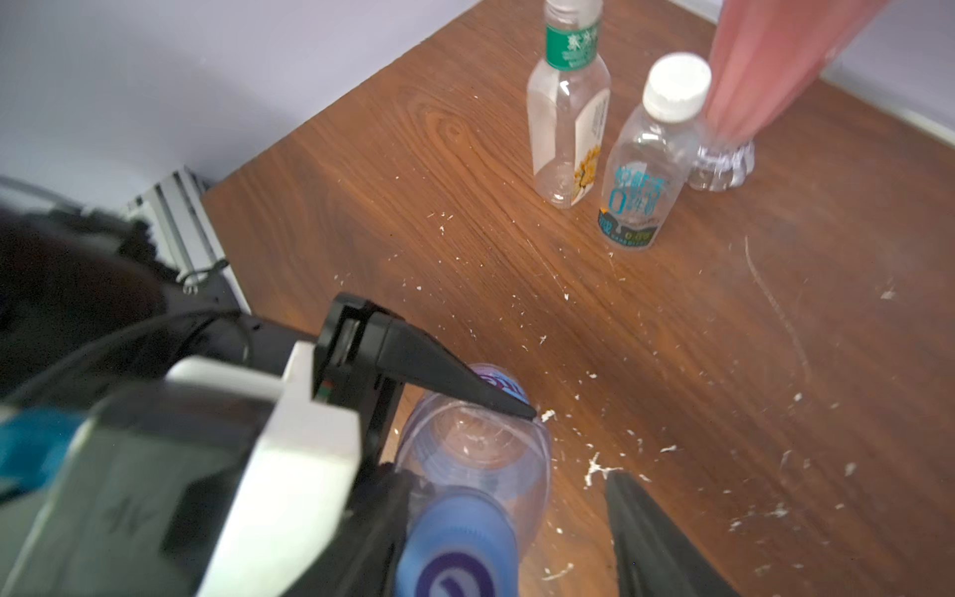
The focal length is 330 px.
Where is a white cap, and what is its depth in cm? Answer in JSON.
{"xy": [676, 85], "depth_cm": 23.1}
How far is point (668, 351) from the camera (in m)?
0.331
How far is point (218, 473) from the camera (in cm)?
6.1
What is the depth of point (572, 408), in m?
0.319
